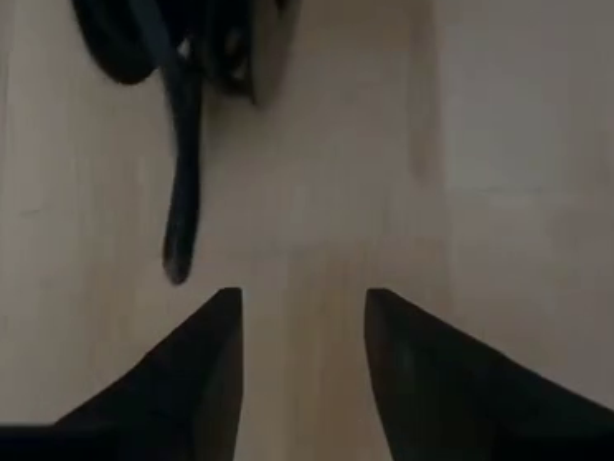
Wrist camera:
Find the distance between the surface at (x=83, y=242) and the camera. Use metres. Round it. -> Roughly 0.15 m.
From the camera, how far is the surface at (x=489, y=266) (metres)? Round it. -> Depth: 0.15 m.
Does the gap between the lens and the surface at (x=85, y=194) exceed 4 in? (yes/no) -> Yes
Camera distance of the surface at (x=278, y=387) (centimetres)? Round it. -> Looks like 15 cm.
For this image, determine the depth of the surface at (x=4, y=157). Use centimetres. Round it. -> 16 cm, roughly.
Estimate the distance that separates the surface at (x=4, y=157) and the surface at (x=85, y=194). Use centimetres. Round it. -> About 3 cm.
